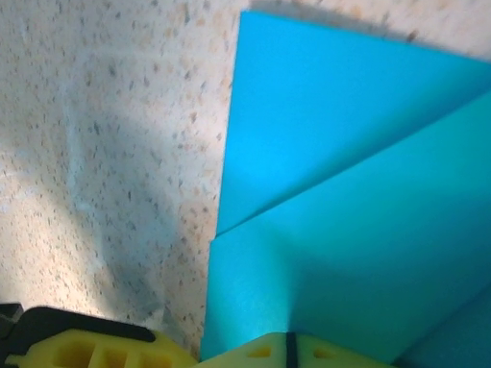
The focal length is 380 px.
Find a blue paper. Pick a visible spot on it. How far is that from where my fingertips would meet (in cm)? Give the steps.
Where the fingertips would meet: pixel (293, 352), depth ≈ 9.3 cm
Blue paper: pixel (359, 263), depth ≈ 7.3 cm
Forward = object depth − fingertip depth = 7.3 − 9.3 = -2.0 cm
Right of the fingertips ≈ 1.3 cm
Down from the fingertips ≈ -2.5 cm
Total distance = √(forward² + right² + down²) = √((-2.0)² + 1.3² + (-2.5)²) = 3.5 cm
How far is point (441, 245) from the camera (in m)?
0.061
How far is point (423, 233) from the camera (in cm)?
6.3
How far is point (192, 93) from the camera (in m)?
0.098
